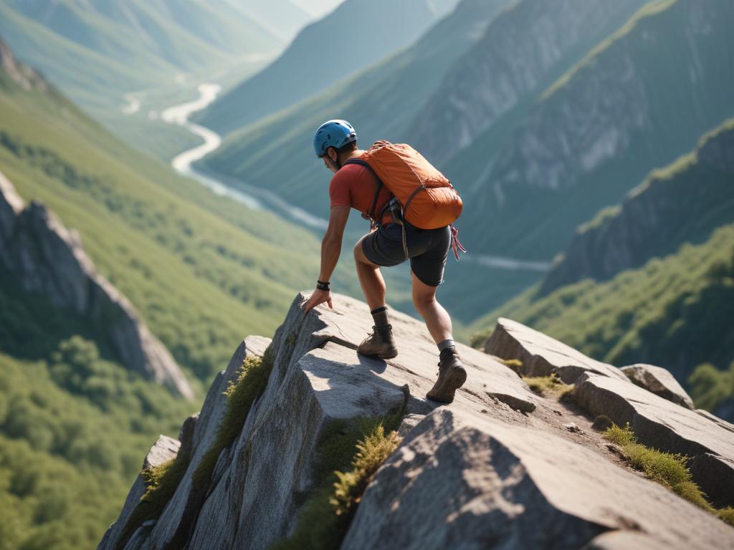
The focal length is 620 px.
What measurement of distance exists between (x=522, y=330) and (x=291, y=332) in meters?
8.58

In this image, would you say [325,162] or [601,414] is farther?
[601,414]

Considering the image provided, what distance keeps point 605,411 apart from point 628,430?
1.49m

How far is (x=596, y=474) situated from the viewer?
21.6 ft

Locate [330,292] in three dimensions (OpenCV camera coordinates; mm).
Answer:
(-714, 335, 11830)

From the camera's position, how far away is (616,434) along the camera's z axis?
11.4 metres

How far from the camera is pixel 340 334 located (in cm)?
1150

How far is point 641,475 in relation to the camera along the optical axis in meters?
9.86

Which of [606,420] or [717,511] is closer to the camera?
[717,511]

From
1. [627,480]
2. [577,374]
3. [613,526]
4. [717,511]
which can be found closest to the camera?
[613,526]

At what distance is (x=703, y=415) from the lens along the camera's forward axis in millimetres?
15264

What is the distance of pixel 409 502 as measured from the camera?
6.39m

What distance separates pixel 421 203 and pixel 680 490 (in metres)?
5.72

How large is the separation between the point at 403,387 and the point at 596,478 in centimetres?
374

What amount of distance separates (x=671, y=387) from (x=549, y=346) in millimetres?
3098

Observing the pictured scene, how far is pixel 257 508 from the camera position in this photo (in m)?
9.09

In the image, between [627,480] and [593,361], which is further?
[593,361]

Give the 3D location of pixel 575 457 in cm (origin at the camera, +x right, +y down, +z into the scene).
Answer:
(227, 200, 695)

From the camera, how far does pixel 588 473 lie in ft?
21.5

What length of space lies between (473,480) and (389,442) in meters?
1.90

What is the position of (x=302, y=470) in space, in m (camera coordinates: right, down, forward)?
(-0.86, 2.62, 8.27)

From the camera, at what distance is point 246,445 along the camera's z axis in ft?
34.4

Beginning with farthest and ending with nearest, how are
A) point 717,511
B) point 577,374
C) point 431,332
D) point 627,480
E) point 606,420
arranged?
1. point 577,374
2. point 606,420
3. point 431,332
4. point 717,511
5. point 627,480
